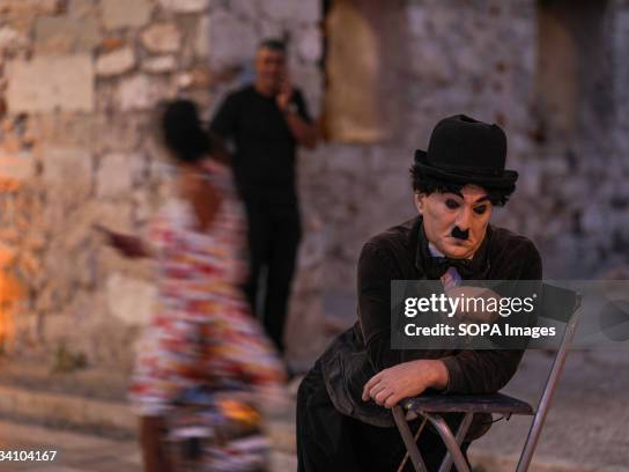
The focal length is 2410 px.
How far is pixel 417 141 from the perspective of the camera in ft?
62.6

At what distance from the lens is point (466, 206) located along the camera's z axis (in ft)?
17.3

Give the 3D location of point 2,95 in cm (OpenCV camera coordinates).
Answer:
(-200, -90, 1546)

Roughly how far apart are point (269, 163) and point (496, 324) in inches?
297

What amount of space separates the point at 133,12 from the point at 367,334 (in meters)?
8.92

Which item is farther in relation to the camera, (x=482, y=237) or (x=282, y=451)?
(x=282, y=451)

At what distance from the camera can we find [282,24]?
14.4m

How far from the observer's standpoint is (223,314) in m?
7.16

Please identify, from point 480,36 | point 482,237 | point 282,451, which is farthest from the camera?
point 480,36

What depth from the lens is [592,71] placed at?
2294cm

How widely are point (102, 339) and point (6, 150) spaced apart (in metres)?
1.73

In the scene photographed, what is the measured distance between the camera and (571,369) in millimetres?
14258

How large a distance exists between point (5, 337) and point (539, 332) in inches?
404

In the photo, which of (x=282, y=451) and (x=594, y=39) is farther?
(x=594, y=39)

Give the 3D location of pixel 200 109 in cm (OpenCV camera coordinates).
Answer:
(-64, -71, 1356)

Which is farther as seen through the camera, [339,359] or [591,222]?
[591,222]

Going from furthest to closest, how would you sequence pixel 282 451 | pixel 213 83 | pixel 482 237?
pixel 213 83 → pixel 282 451 → pixel 482 237

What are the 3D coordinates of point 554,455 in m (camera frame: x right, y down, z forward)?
(0.94, 0.86, 9.49)

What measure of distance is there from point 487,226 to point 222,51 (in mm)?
8213

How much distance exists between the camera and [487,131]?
5193mm

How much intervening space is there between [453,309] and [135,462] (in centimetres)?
550

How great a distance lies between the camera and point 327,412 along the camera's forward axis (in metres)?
5.69

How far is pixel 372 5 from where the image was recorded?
63.0 ft
